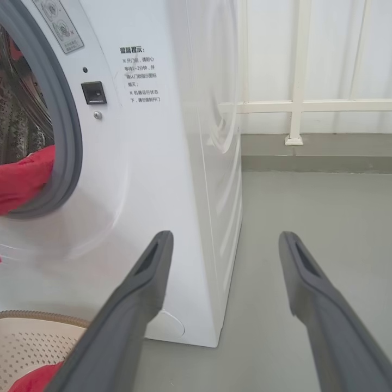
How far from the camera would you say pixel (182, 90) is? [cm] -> 25.7 centimeters
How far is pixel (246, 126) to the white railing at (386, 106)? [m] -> 0.553 meters
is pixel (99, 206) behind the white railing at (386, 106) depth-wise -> Nope
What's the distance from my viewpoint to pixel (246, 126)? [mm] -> 1234 millimeters
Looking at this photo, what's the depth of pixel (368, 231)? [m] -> 0.710 meters
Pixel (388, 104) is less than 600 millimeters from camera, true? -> Nope
